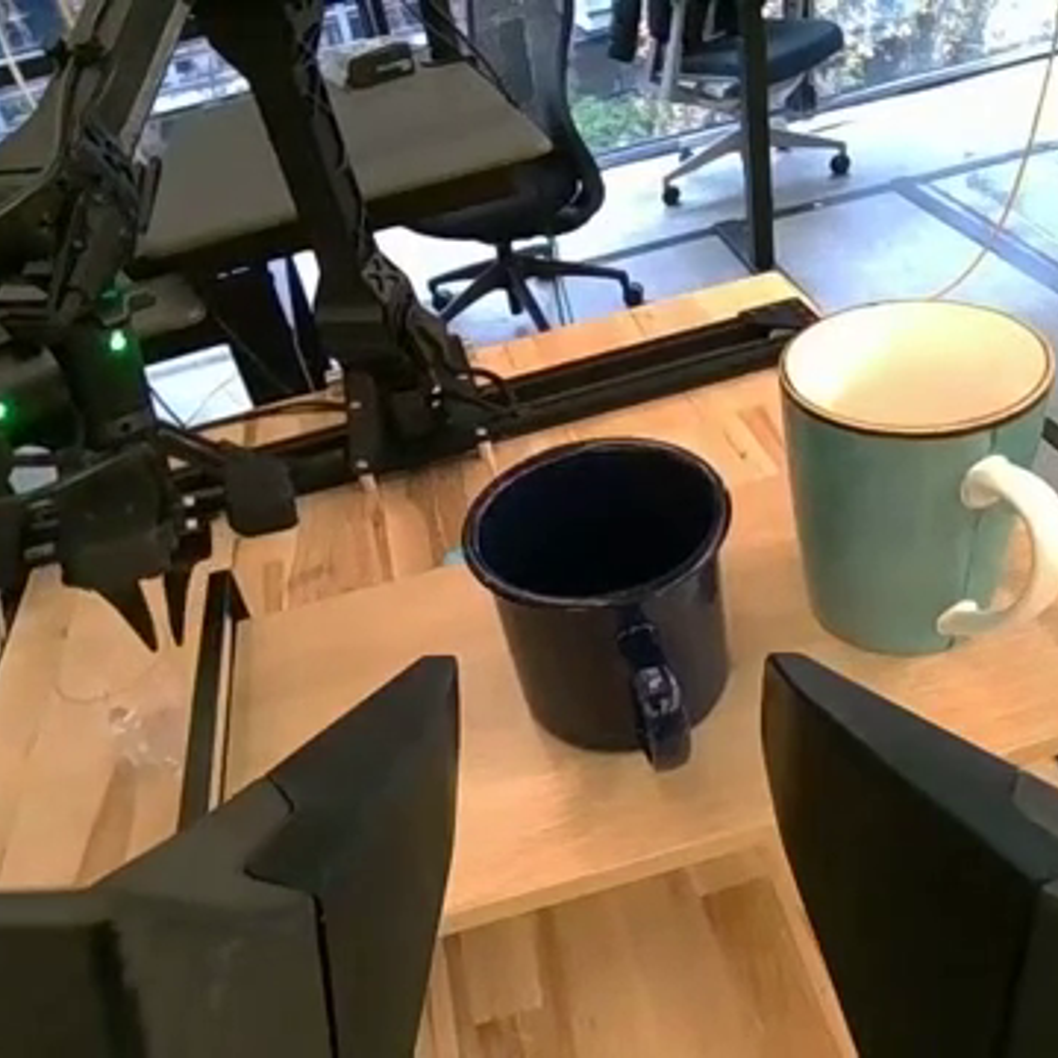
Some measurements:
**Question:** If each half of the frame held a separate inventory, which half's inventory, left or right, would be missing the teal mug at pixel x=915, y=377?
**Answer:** left

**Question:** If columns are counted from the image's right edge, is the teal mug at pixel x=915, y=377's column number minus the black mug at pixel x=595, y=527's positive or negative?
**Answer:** negative

